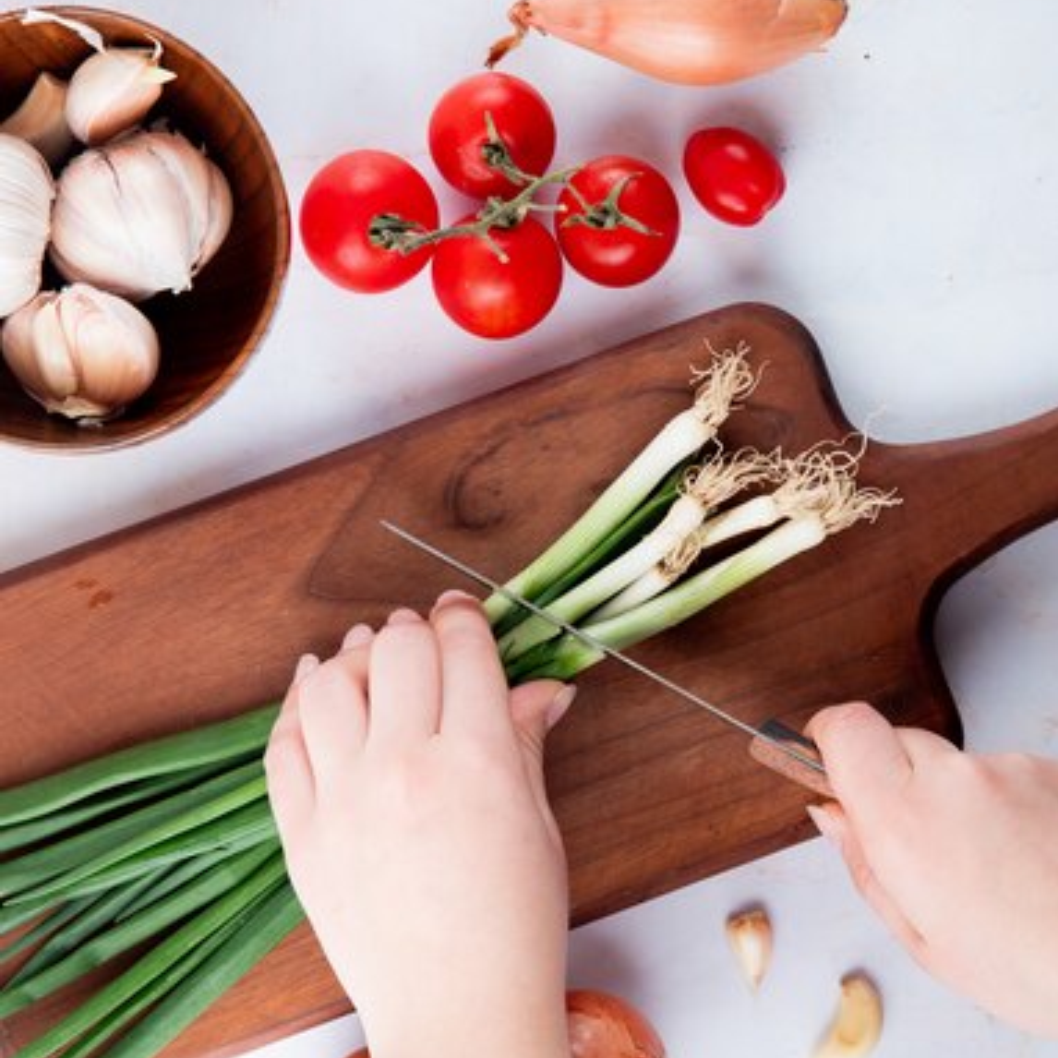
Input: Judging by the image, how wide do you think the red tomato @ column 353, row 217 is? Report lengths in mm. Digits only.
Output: 41
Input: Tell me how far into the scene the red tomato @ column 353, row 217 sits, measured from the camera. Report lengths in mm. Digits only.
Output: 728
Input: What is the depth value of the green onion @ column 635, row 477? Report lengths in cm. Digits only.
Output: 72.7
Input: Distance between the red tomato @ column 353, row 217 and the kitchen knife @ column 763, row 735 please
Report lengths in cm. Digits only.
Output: 19.0
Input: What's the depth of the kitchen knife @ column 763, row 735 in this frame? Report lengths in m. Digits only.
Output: 0.688
